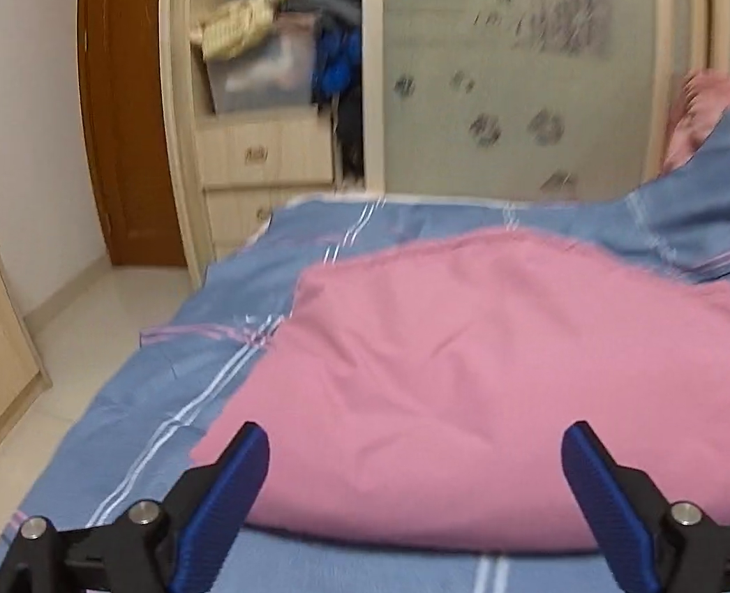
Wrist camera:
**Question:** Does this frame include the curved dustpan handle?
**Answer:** No

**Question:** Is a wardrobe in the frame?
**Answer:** Yes

